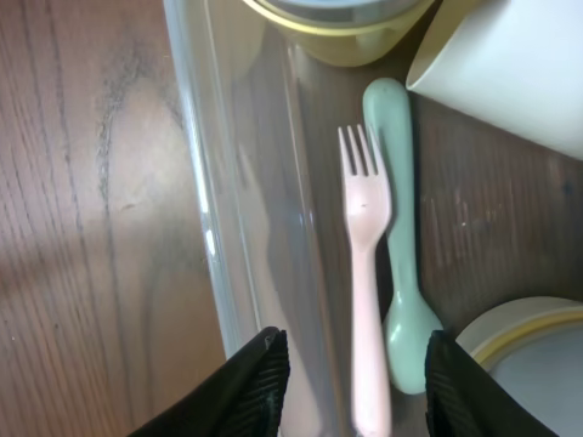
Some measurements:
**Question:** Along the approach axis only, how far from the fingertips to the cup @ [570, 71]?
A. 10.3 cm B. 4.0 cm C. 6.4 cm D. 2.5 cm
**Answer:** C. 6.4 cm

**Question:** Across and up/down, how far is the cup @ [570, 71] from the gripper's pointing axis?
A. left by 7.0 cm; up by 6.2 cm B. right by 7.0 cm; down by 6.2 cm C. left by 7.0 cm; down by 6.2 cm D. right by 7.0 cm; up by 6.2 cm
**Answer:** D. right by 7.0 cm; up by 6.2 cm

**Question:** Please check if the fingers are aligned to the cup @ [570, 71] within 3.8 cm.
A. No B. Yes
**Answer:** A. No

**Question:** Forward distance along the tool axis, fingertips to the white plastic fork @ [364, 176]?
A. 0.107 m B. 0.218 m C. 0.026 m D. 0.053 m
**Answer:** A. 0.107 m

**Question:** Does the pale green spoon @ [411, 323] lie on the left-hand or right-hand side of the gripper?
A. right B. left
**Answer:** A. right

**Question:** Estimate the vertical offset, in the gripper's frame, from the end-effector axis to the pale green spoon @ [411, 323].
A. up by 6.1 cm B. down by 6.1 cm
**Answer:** B. down by 6.1 cm

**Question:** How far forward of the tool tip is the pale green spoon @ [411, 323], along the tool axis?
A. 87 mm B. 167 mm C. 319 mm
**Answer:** A. 87 mm

